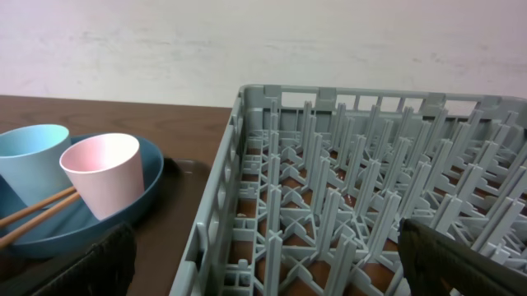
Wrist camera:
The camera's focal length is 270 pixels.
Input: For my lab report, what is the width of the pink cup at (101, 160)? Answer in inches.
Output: Something like 2.8 in.
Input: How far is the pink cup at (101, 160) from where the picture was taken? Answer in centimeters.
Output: I'd say 31.0 cm.
